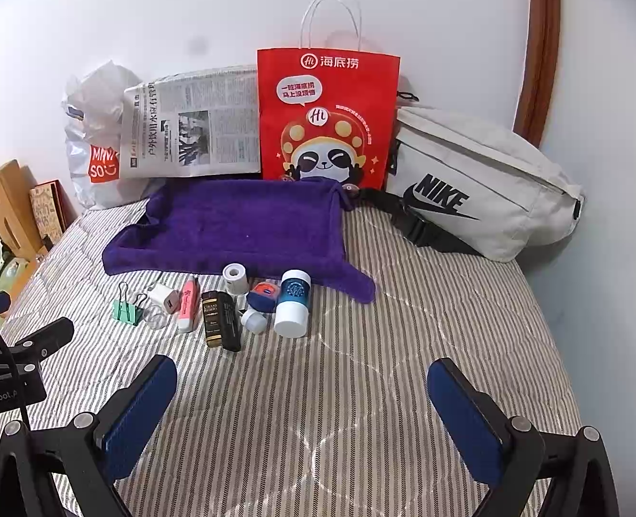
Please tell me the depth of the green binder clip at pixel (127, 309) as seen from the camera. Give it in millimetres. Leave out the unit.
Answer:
317
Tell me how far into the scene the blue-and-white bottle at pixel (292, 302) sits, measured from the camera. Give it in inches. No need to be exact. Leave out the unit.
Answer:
13
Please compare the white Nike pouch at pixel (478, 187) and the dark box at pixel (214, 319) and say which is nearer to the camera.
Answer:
dark box
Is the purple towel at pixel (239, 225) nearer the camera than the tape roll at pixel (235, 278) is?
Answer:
no
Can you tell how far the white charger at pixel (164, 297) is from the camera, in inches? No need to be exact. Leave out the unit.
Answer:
13
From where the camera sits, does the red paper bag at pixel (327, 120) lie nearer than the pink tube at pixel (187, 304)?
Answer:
no
